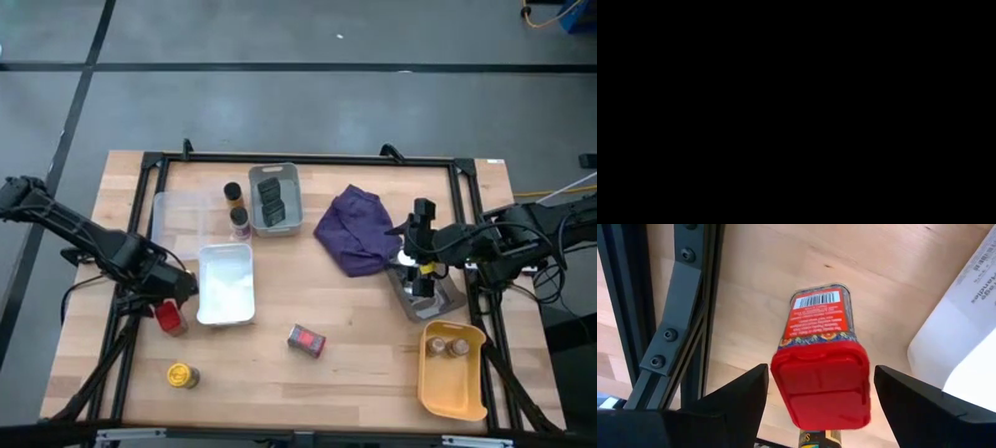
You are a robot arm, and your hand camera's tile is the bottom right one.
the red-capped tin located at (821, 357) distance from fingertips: 3 cm
